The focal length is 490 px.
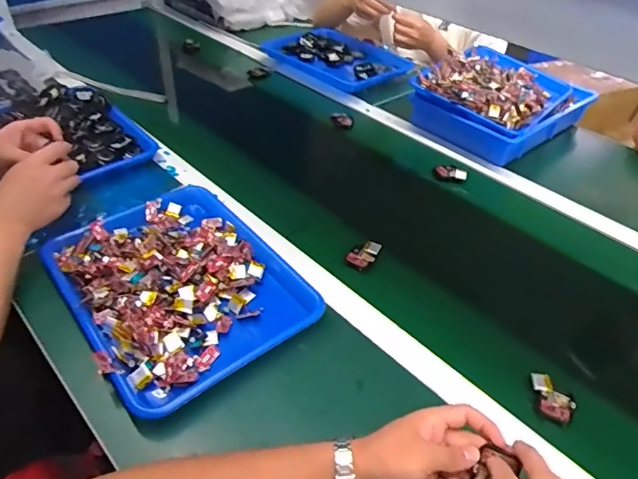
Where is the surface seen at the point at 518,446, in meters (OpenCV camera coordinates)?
(0.173, 0.180, 0.423)

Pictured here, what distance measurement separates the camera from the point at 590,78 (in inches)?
91.07

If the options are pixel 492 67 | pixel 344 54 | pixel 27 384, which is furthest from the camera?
pixel 344 54

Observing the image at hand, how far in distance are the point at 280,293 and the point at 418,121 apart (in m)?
0.550

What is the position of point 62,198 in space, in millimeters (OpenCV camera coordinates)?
(-335, -53, 637)

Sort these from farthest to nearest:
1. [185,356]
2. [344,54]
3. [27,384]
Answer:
[344,54]
[27,384]
[185,356]

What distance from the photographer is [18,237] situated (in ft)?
2.010

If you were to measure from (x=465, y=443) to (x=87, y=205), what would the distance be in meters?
0.625

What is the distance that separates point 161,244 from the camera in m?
0.657

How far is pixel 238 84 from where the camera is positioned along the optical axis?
1362mm

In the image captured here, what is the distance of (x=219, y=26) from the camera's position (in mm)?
1314

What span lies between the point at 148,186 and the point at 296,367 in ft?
1.416

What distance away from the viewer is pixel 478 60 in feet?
3.392

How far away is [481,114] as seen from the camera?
88.9 cm

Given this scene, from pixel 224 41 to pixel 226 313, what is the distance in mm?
841

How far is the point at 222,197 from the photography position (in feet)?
2.656

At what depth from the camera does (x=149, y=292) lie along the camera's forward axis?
0.584 m

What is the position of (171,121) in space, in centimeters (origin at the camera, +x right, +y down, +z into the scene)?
(-41.7, -33.5, 138.0)

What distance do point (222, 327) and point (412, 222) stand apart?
70.5 cm

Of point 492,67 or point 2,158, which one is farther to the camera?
point 492,67

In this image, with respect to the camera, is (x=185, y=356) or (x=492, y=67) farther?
(x=492, y=67)

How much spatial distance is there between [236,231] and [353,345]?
0.246 meters

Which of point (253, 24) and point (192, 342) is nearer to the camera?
point (192, 342)
